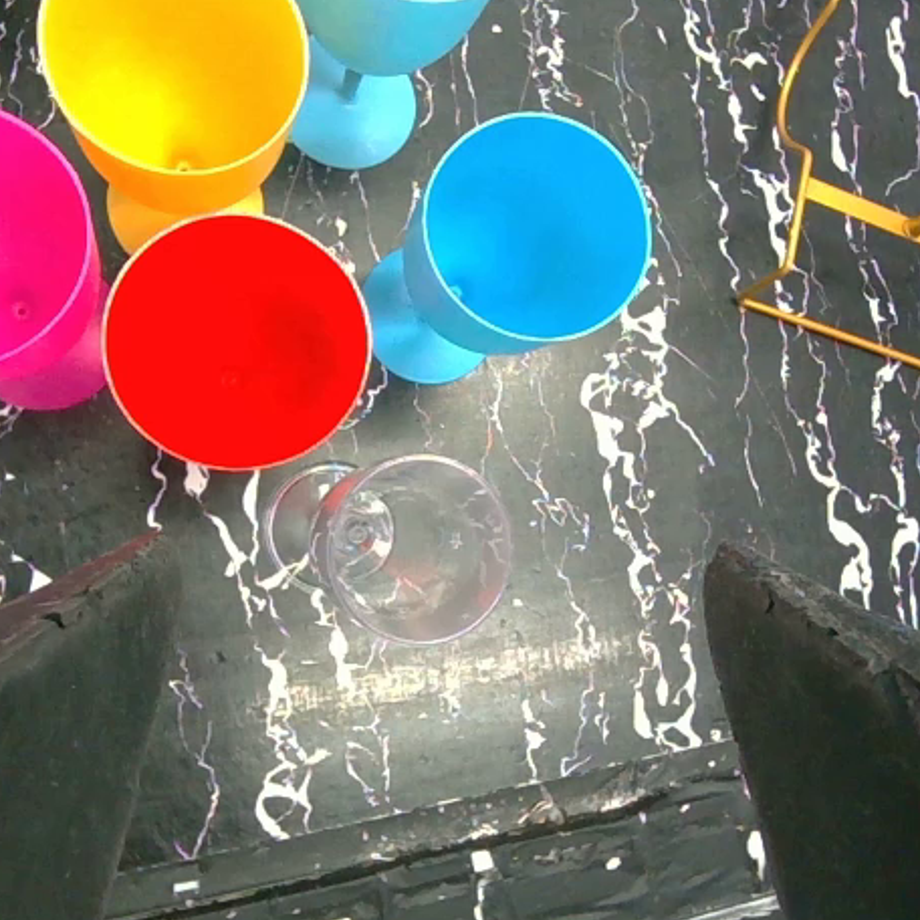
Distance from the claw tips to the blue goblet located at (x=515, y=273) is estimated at 263 millimeters.
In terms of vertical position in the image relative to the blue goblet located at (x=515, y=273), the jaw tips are further down.
